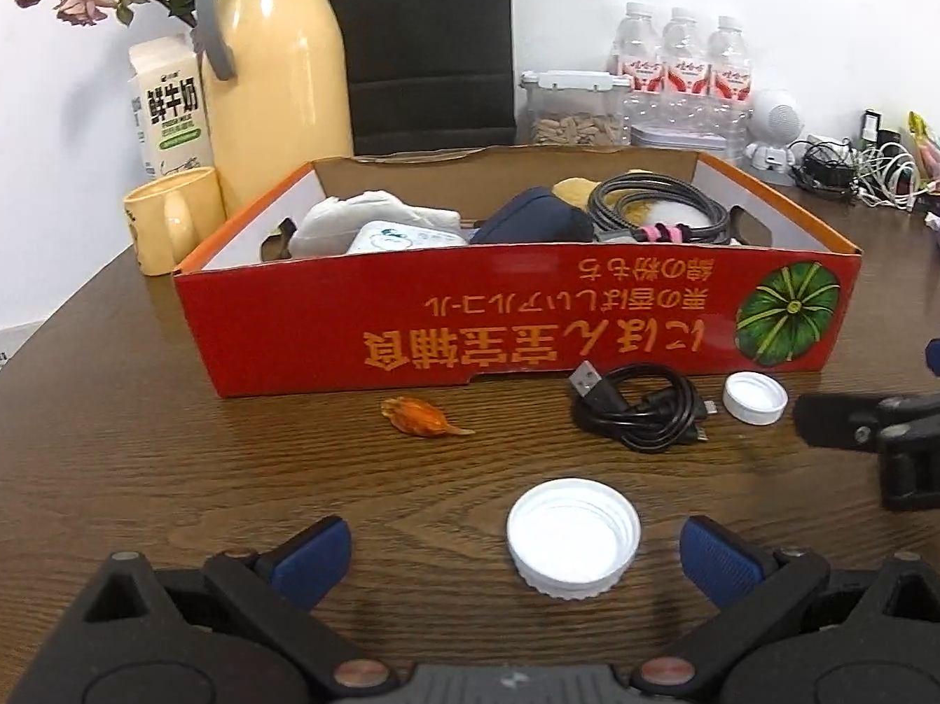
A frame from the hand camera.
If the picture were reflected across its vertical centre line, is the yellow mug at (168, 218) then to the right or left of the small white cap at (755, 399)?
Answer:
right
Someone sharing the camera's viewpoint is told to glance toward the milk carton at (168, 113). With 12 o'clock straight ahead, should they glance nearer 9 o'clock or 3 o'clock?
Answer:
9 o'clock
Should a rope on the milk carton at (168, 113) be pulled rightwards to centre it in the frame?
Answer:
yes
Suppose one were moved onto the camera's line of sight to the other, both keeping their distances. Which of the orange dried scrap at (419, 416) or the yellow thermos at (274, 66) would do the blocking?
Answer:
the orange dried scrap
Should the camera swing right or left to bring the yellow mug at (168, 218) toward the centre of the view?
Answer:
left
